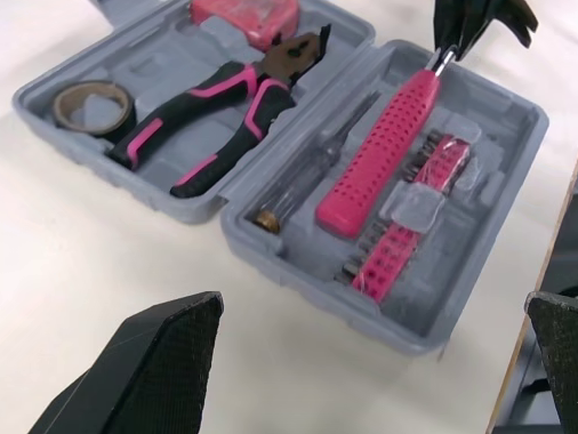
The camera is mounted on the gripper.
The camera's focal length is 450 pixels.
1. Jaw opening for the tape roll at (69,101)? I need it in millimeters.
about 43 millimeters
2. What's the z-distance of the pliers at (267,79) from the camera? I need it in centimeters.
about 26.7 centimeters
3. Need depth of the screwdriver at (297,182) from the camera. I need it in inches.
about 9.3 inches
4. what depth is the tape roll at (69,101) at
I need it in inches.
about 9.4 inches
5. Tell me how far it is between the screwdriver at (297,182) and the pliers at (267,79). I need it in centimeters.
about 7.8 centimeters
